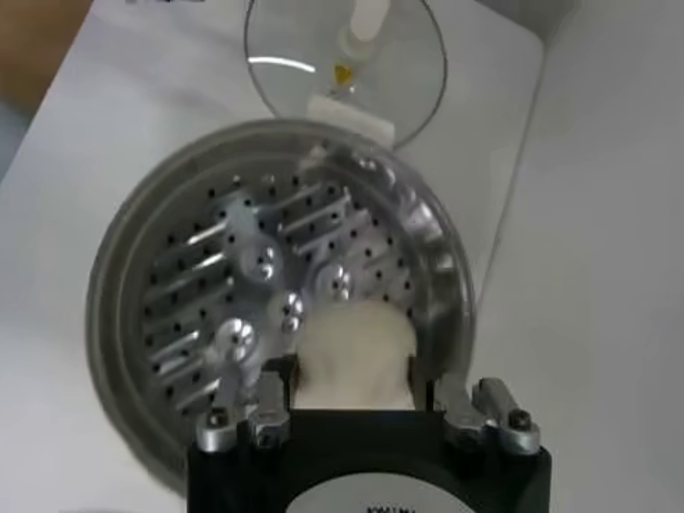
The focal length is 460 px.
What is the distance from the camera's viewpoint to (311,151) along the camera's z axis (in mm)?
407

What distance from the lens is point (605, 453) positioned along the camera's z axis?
0.38 m

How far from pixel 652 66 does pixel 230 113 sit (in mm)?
480

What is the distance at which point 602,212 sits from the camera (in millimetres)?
481

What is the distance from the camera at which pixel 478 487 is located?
13.5cm

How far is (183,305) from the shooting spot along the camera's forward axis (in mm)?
388

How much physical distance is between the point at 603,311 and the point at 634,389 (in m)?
0.08

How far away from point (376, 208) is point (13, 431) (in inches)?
17.54

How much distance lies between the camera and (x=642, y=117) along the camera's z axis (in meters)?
0.47

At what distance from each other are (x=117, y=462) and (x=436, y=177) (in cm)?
52.8

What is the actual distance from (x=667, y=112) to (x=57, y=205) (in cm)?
64.8

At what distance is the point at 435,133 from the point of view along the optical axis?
0.65 meters

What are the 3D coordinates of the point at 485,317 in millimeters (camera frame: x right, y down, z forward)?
(191, 81, 615)

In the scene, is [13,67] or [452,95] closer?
[452,95]

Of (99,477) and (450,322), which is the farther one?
(99,477)

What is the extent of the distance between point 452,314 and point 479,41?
491mm

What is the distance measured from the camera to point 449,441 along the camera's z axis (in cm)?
15.0

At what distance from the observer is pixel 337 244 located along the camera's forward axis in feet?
1.42

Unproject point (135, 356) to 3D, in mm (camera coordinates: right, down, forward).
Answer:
(-170, 82, 370)

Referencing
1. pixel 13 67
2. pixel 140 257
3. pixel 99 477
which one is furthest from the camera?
pixel 13 67

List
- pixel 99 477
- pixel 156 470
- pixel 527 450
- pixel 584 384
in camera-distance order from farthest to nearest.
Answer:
pixel 99 477 > pixel 584 384 > pixel 156 470 > pixel 527 450

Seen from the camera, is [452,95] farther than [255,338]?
Yes

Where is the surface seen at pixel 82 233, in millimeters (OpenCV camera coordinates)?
(-297, -26, 513)
